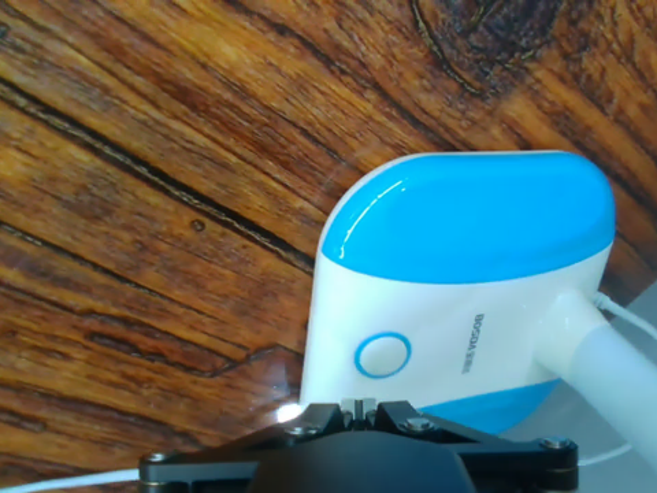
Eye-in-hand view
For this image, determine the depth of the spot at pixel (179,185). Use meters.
Around 0.241 m
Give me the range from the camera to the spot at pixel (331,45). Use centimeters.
Around 23.4 cm
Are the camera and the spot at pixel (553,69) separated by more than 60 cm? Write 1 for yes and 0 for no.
0
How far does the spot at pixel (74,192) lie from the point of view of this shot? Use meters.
Around 0.230 m
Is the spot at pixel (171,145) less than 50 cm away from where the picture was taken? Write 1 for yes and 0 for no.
1
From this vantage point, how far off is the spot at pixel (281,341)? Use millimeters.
Around 297 mm
